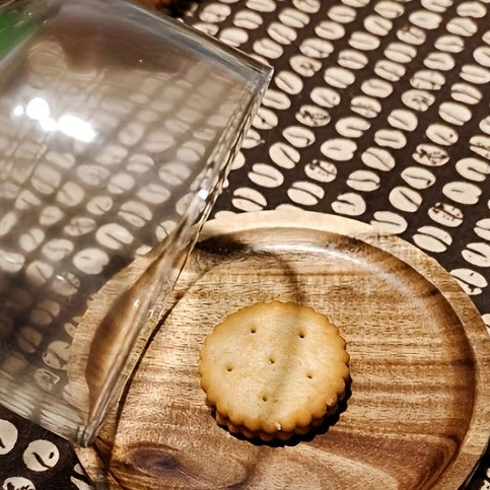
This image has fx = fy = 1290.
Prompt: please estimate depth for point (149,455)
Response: About 15.0 inches.

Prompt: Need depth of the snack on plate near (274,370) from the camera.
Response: About 15.3 inches.

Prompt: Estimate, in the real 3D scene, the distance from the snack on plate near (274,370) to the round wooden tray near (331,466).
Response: About 1.3 inches.

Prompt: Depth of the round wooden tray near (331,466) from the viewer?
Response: About 14.8 inches.

